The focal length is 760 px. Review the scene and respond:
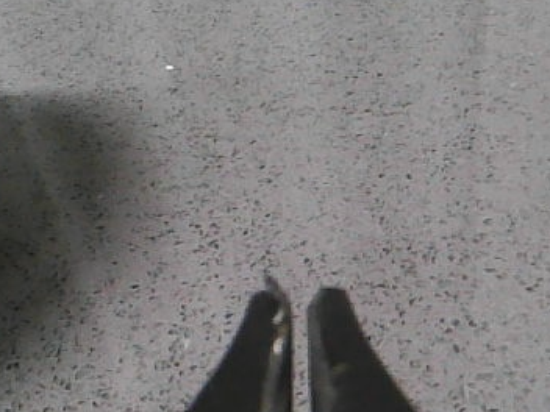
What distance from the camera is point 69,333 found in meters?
0.277

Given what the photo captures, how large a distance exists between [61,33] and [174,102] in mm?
113

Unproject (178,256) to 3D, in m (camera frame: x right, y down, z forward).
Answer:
(-0.037, 0.019, 0.298)

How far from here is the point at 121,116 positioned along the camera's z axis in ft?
1.231

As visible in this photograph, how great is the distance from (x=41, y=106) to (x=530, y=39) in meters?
0.251

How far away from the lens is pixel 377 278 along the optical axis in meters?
0.278

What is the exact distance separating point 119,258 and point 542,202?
0.165 m

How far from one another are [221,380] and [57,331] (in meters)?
0.204

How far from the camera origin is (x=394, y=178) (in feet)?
1.038

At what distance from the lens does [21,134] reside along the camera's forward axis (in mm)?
372

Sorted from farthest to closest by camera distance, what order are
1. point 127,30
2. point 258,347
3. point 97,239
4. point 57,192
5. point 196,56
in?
point 127,30, point 196,56, point 57,192, point 97,239, point 258,347

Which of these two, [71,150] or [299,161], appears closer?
[299,161]

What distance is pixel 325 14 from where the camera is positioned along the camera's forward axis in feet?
1.401

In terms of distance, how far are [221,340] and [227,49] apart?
0.640 feet

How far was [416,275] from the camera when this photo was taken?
27.7 centimetres

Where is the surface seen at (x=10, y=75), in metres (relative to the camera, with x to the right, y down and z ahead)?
(-0.144, -0.071, 0.416)

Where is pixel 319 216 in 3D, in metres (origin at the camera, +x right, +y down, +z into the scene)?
(0.018, 0.004, 0.305)

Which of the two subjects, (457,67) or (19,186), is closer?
(19,186)

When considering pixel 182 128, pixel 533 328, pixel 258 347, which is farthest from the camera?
pixel 182 128

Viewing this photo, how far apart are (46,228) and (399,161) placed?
0.150 m

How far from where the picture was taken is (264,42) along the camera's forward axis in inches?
16.20

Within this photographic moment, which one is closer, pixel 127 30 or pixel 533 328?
pixel 533 328

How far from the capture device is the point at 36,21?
1.517ft
